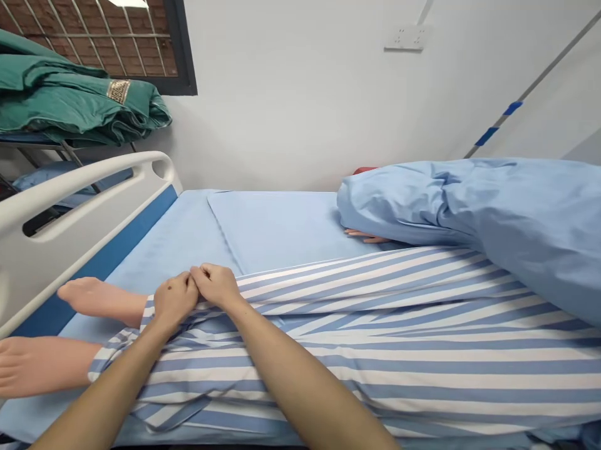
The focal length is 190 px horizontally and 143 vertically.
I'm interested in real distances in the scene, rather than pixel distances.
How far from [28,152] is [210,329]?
1949 millimetres

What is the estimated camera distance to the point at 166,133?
3.350 ft

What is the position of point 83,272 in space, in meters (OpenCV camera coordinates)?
(-0.443, 0.131, 0.309)

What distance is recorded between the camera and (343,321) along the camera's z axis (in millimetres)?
419

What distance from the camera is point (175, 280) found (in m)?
0.302

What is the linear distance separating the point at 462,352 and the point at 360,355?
0.147 metres

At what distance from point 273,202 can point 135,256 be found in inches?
21.80

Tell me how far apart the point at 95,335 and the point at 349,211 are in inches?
28.58

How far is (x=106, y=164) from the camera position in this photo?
15.90 inches

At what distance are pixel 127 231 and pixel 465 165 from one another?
902 millimetres

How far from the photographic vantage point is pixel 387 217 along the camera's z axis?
0.578m

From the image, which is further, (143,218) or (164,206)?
(164,206)

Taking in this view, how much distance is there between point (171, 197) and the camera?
719 millimetres

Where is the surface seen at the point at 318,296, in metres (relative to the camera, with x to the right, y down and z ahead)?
(0.030, 0.188, 0.405)

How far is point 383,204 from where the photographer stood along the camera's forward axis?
565mm

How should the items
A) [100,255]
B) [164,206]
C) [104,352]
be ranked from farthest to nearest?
[164,206] > [100,255] > [104,352]

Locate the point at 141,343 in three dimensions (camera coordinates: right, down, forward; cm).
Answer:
(-20.9, 20.8, 21.7)

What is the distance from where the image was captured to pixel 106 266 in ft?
1.199

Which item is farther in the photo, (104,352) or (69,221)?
(69,221)

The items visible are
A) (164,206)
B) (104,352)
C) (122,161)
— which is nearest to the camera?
(104,352)

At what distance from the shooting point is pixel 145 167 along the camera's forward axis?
53.1 centimetres

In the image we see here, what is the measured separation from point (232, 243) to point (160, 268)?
0.694ft
